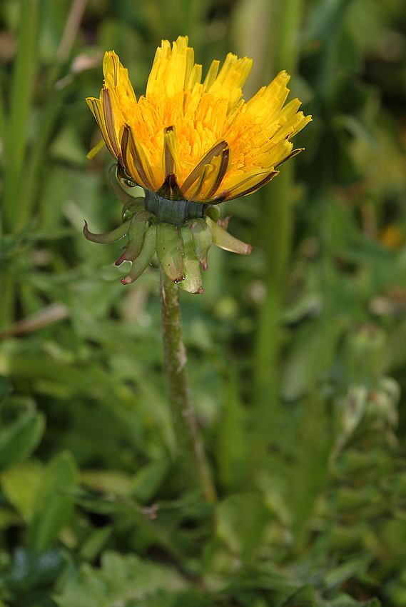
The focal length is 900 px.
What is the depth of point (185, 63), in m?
0.153
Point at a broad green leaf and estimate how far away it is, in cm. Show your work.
Position in the image: (52, 502)
Endpoints: (38, 550), (67, 451)
Apparent span = sqrt((67 - 38)**2 + (550 - 451)**2) = 103 px
True span ~ 2.2 cm
Distance from the camera = focal length * true span / apparent span = 900 * 2.2 / 103 = 19.2 cm
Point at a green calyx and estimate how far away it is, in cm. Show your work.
Position in the image: (169, 237)
Endpoints: (85, 227), (250, 247)
Apparent span = sqrt((250 - 85)**2 + (247 - 227)**2) = 166 px
True span ~ 2.7 cm
Distance from the camera = focal length * true span / apparent span = 900 * 2.7 / 166 = 14.6 cm
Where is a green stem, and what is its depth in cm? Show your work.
Position in the image: (181, 390)
Endpoints: (162, 271), (207, 500)
Apparent span = sqrt((207 - 162)**2 + (500 - 271)**2) = 233 px
True span ~ 4.4 cm
Distance from the camera = focal length * true span / apparent span = 900 * 4.4 / 233 = 17.0 cm
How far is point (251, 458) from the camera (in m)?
0.211
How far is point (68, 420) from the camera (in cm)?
22.4
